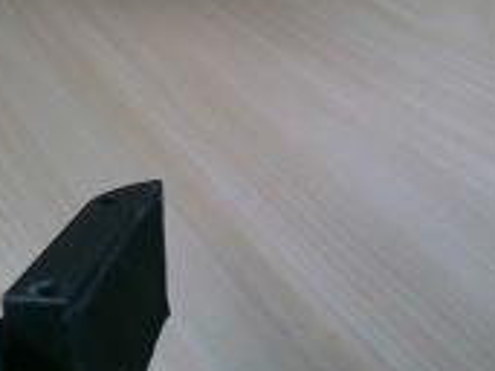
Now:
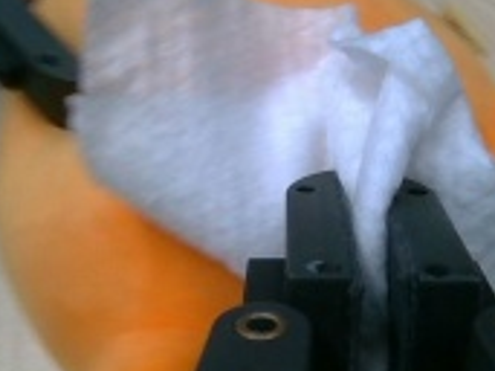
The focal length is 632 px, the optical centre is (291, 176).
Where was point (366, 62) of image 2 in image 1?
out of view
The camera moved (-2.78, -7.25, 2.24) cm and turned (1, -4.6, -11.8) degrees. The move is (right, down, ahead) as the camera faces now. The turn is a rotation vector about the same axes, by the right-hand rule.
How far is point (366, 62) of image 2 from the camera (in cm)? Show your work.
In image 1: out of view, so can't triangulate
Depth by eye ≈ 11.7 cm
